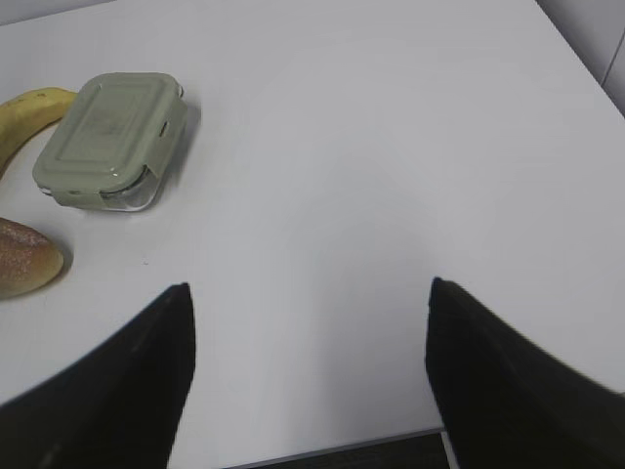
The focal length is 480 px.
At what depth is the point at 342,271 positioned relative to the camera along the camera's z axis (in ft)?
1.224

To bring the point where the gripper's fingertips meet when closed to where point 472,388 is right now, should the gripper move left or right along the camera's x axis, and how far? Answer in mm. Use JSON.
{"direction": "right", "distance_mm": 31}

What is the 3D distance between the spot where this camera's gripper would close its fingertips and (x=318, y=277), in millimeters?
252

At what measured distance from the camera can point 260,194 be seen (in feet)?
1.393

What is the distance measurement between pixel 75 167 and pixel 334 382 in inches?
10.40

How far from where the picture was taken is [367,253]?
0.379m

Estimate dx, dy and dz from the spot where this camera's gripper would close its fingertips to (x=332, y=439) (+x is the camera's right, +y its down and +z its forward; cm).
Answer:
(1.2, 11.7, 18.7)

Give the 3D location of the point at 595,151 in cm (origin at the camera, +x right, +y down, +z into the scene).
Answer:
(23.6, -5.5, 40.8)

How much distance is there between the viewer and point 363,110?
0.466 m

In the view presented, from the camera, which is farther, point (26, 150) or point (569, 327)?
point (26, 150)

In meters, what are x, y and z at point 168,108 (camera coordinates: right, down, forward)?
(-0.129, -0.095, 0.424)

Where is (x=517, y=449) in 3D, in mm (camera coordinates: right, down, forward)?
(31, 36, 74)

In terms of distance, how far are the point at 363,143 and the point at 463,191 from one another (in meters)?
0.101

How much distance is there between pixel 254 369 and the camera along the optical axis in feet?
1.111

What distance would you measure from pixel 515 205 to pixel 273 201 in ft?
0.655

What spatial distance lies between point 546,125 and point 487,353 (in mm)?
401

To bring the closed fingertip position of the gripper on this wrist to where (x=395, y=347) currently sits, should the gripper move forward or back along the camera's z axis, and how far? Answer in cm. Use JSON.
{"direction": "forward", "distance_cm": 21.4}

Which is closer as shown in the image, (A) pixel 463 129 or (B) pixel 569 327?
(B) pixel 569 327

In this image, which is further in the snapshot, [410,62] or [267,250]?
[410,62]

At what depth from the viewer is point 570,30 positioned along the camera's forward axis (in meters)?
0.517

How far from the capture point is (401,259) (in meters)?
0.373

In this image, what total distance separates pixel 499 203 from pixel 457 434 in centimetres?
31.8

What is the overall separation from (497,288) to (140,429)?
312mm

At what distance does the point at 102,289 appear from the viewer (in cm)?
39.0

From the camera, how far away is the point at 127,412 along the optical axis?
0.261 ft
